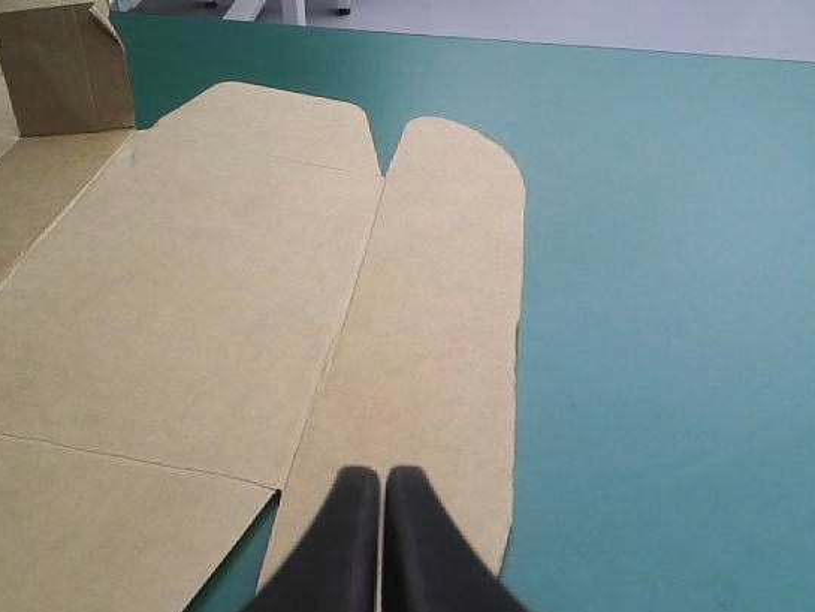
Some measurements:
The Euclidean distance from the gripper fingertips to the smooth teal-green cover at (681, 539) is 232 mm.
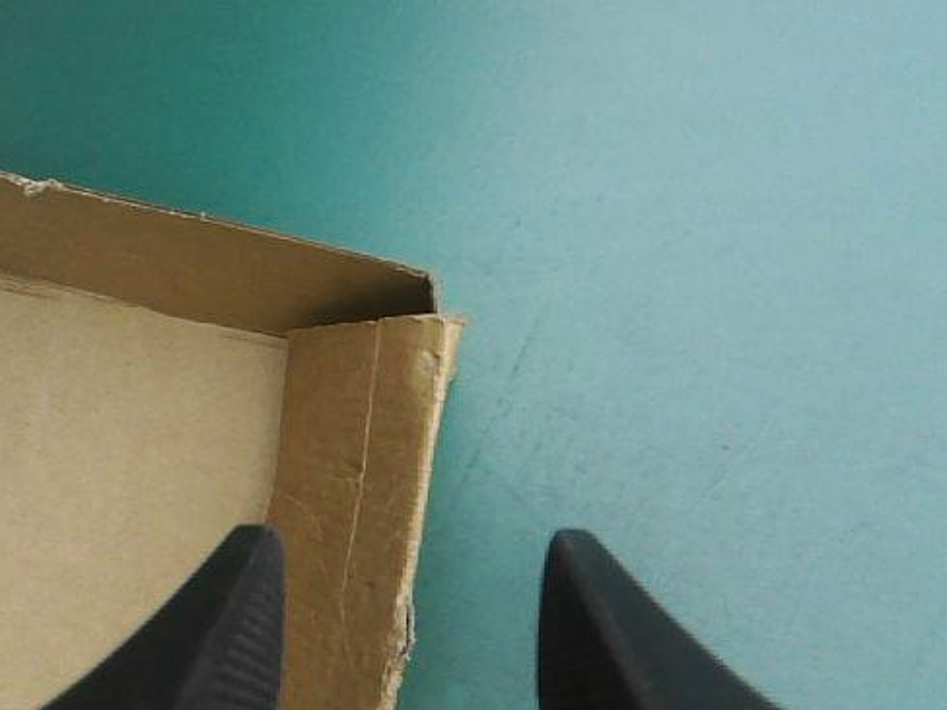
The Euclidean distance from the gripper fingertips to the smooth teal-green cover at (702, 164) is 287 mm.
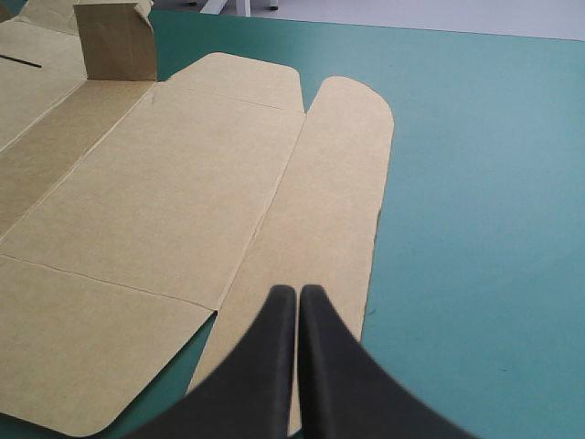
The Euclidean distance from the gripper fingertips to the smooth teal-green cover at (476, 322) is 235 mm.
